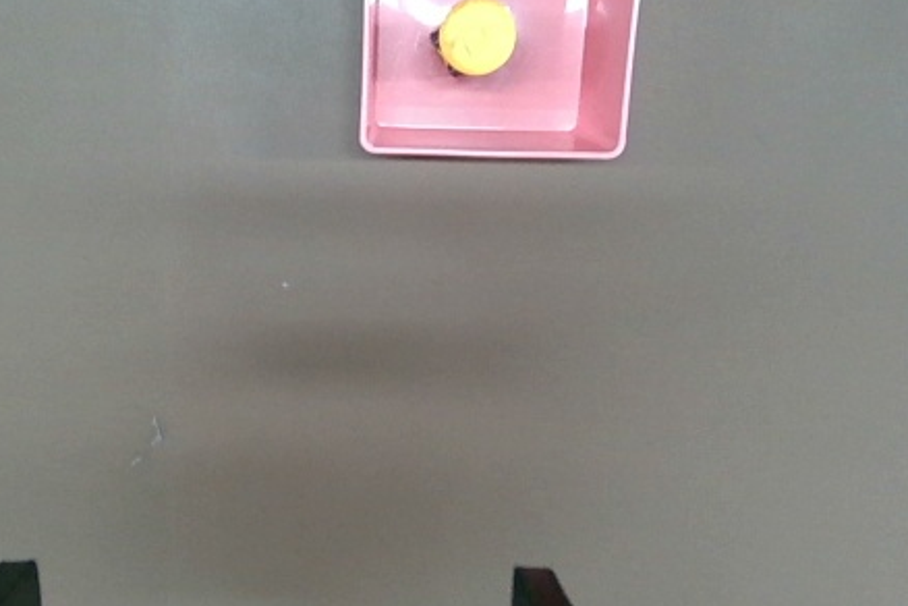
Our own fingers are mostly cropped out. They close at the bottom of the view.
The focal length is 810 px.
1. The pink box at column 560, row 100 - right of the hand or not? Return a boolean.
true
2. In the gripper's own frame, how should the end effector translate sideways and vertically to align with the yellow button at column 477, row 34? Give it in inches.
Go 3.4 inches right and 6.5 inches up.
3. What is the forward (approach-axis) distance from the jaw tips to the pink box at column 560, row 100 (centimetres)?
Still 35.2 centimetres.
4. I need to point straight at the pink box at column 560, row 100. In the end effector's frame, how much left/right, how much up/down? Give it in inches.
Move 6.0 inches right and 5.6 inches up.
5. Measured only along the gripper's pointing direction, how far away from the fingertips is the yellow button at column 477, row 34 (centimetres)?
Roughly 26.6 centimetres ahead of the tips.
